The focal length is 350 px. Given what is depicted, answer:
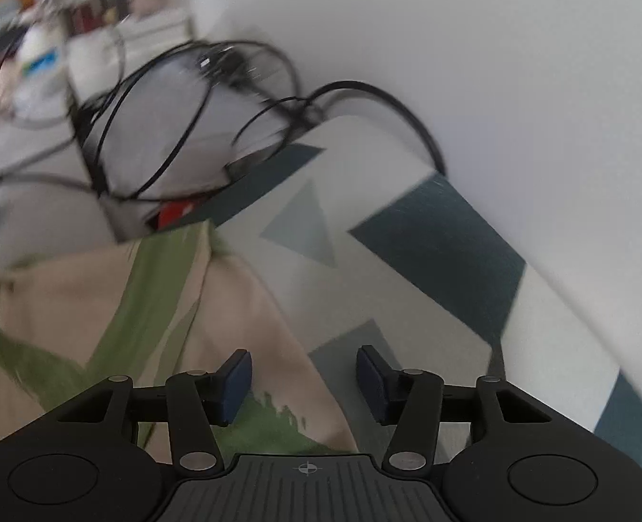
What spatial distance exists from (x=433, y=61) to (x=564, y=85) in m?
0.08

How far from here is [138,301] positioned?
170mm

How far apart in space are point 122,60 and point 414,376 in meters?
0.46

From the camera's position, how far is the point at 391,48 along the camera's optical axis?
0.656ft

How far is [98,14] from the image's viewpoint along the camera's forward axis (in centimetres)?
30.3

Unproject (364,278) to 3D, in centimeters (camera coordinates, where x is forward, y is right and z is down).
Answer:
(19.2, 2.3, 0.9)

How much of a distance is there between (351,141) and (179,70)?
0.22 meters

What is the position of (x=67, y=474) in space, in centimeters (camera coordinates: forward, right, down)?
(4.2, -4.4, 3.7)

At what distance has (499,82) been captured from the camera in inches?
6.16

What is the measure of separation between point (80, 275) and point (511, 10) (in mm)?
270

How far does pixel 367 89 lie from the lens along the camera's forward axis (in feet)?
0.76

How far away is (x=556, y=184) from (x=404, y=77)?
0.12 metres

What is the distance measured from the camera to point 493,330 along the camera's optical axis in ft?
0.56

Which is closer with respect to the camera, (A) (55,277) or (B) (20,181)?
(A) (55,277)

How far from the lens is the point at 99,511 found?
3.6 centimetres

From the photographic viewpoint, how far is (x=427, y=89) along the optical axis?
0.20 m

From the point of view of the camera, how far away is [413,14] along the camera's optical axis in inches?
6.72

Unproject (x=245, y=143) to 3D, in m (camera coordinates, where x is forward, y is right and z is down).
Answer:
(0.255, -0.056, -0.089)

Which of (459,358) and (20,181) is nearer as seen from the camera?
(459,358)

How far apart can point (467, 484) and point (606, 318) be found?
0.18 m

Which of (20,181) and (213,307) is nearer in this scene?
(213,307)
